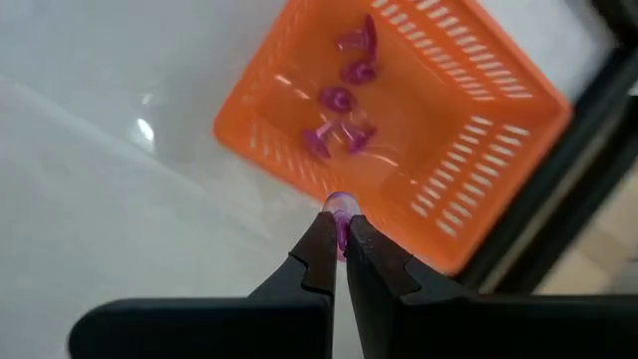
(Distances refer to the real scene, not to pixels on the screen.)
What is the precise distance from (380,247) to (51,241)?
7.49 inches

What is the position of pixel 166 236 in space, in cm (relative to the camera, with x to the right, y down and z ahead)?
(-8.9, 3.6, 19.3)

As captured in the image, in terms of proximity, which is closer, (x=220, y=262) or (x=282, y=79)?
(x=282, y=79)

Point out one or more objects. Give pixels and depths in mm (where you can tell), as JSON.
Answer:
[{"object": "small purple decoration", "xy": [340, 208]}, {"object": "orange basket", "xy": [400, 130], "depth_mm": 210}]

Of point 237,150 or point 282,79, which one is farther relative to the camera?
point 282,79

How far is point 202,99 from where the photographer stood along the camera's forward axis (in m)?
0.177

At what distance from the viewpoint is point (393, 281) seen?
0.065 metres

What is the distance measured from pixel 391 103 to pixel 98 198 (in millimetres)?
179

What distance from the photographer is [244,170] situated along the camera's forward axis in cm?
19.4

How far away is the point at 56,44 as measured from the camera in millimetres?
154

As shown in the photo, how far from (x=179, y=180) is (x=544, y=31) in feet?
0.848

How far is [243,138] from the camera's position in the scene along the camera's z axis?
143 mm

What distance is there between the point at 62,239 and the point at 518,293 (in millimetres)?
325

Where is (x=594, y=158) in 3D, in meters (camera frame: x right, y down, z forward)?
(0.223, -0.015, 0.257)

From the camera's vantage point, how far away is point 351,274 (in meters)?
0.094

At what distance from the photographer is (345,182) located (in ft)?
0.665

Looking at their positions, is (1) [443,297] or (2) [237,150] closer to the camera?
(1) [443,297]

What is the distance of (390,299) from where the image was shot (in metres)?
0.065
